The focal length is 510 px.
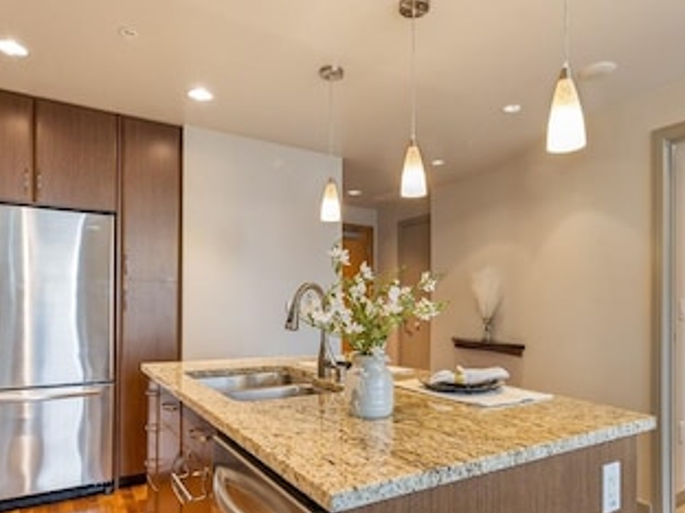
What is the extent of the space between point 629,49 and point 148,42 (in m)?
2.23

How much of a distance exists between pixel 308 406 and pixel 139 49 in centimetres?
193

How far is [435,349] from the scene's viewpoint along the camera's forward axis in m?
4.85

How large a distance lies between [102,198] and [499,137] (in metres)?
2.68

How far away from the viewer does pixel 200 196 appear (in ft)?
11.9

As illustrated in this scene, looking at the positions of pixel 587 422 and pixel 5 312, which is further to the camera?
pixel 5 312

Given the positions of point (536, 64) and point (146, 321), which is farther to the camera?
point (146, 321)

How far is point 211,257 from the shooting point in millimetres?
3625

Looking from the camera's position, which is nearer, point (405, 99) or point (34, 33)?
point (34, 33)

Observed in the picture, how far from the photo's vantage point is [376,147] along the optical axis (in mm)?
3977

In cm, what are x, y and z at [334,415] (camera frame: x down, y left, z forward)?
(45, 2, 140)

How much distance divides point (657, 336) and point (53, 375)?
347 centimetres

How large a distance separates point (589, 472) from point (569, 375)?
91.4 inches

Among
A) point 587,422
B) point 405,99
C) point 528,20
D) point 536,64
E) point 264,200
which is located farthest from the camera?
point 264,200

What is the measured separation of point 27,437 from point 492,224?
141 inches

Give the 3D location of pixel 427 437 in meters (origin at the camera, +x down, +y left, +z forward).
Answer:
(0.43, -0.20, 1.16)

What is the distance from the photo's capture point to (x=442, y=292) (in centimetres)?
489

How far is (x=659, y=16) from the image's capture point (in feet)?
7.05

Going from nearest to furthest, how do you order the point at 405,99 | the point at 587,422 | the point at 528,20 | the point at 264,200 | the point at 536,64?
the point at 587,422 < the point at 528,20 < the point at 536,64 < the point at 405,99 < the point at 264,200

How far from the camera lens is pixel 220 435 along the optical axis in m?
1.34

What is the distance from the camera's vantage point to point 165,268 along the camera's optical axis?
11.4ft

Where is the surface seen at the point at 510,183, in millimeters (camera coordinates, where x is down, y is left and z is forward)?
(-560, -1335, 4069)

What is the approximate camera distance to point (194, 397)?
1.54 m
